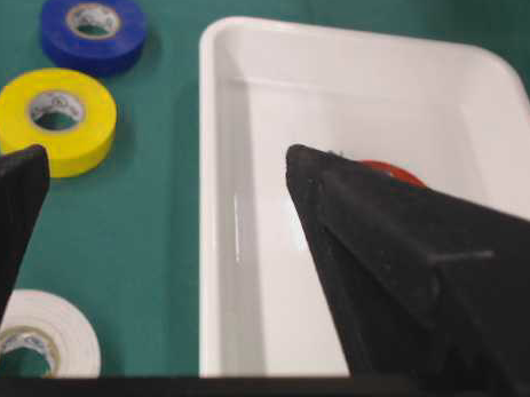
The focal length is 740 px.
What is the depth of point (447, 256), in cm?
8.8
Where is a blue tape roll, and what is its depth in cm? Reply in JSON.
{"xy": [93, 25], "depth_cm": 52.4}
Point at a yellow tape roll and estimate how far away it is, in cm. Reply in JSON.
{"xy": [42, 96], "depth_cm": 45.3}
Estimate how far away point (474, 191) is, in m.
0.480
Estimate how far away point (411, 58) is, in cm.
50.7
